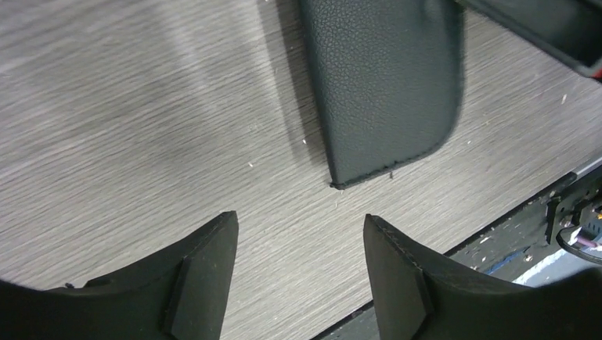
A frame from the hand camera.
The surface at (473, 294) and the surface at (383, 109): which of them is farther from the lens?
the surface at (383, 109)

how far is the surface at (383, 109) from the surface at (356, 25) in real life
Report lengths in cm. Roughly is fine.
roughly 5 centimetres

Which is the closer of the two, the surface at (356, 25) or the surface at (386, 331)?
the surface at (386, 331)

Tell me the distance from the viewpoint to the surface at (91, 174). Report lengths in cm. Roughly is fine.
roughly 16 centimetres

Range to the surface at (391, 26) in cm? Roughly is fine.
roughly 19 centimetres

Depth of the surface at (281, 309) from the viewer in cm? Roughly is fine.
roughly 25 centimetres

